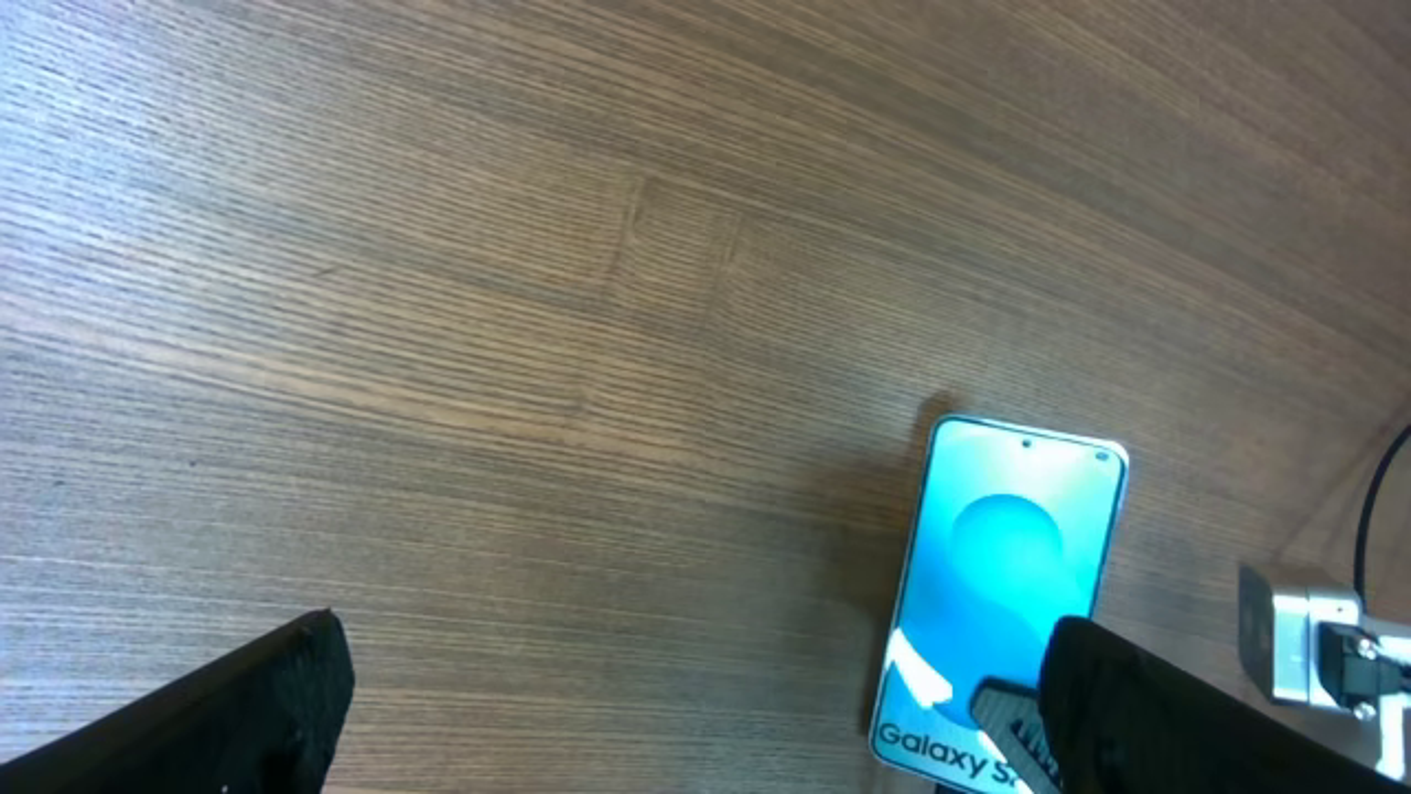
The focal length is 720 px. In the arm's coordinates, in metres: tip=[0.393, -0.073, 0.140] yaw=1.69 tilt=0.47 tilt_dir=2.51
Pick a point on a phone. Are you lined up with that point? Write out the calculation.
Phone: pixel (1026, 486)
Going straight down, the gripper lands at: (552, 448)
Error right in the picture ~ 0.180 m
Error up in the picture ~ -0.021 m
Picture right, in the arm's axes = (cos(yaw), sin(yaw)) = (cos(1.69), sin(1.69)) = (-0.119, 0.993)
Picture up, in the arm's axes = (-sin(yaw), cos(yaw)) = (-0.993, -0.119)
Move = error right * picture right + error up * picture up = 0.180 * (-0.119, 0.993) + (-0.021) * (-0.993, -0.119) = (-0.001, 0.181) m
Target = tip + move = (0.393, -0.073) + (-0.001, 0.181) = (0.392, 0.108) m
Distance to move = sqrt((-0.001)**2 + 0.181**2) = 0.181 m
Lined up (within 0.02 m)? 0.181 >= 0.02, so no
